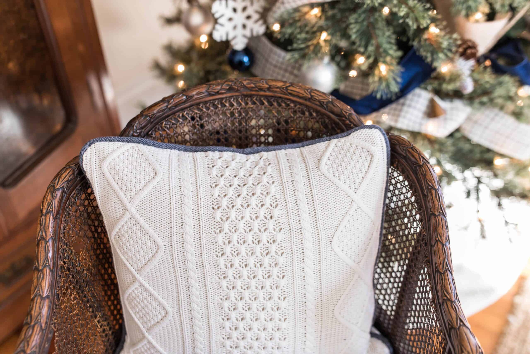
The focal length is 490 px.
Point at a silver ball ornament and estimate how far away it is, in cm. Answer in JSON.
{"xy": [319, 75], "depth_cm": 102.9}
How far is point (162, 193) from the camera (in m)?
0.746
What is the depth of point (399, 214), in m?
0.815
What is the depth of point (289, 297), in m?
0.741
